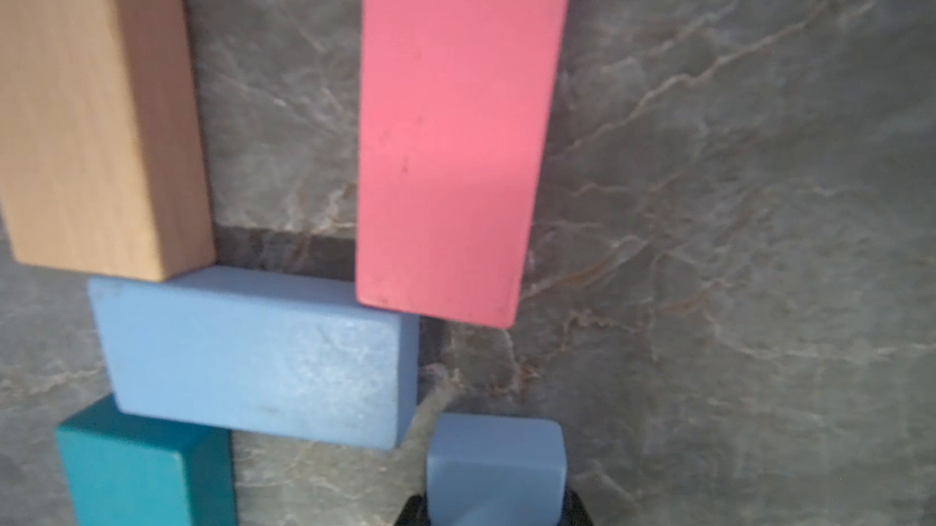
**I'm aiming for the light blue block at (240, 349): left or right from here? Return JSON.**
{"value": "left"}

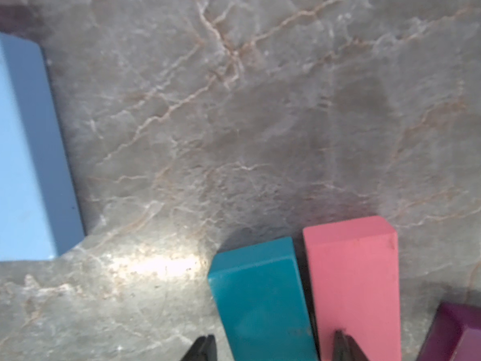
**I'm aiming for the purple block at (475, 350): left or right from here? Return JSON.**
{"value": "right"}

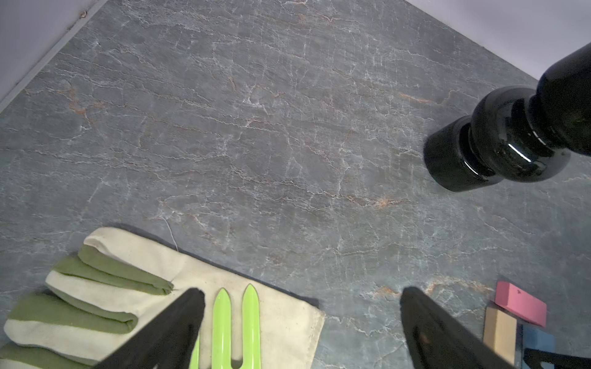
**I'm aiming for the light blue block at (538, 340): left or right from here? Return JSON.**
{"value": "right"}

